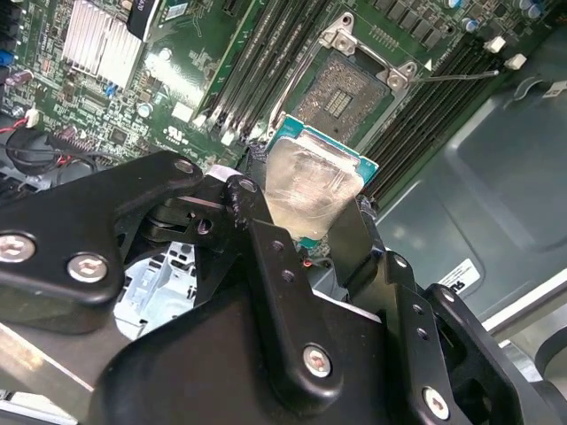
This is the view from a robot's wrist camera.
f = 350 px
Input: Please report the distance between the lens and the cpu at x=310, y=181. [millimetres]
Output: about 144 mm
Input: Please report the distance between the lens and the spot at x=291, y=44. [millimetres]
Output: about 236 mm
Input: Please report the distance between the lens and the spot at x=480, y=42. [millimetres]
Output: about 221 mm
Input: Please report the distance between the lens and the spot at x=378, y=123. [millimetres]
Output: about 265 mm
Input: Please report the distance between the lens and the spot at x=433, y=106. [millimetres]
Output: about 257 mm
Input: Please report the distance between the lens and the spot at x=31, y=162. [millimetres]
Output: about 276 mm
